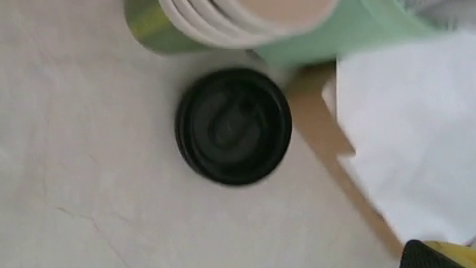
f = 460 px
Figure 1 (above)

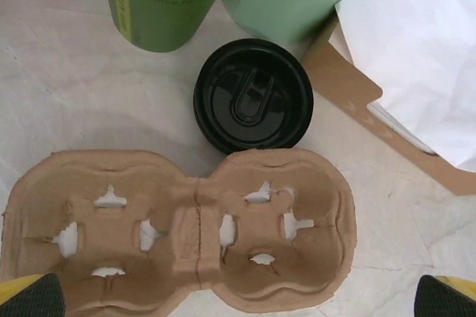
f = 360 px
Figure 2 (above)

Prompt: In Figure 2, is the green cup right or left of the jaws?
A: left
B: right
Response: A: left

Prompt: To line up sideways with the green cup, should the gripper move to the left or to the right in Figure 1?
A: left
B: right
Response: B: right

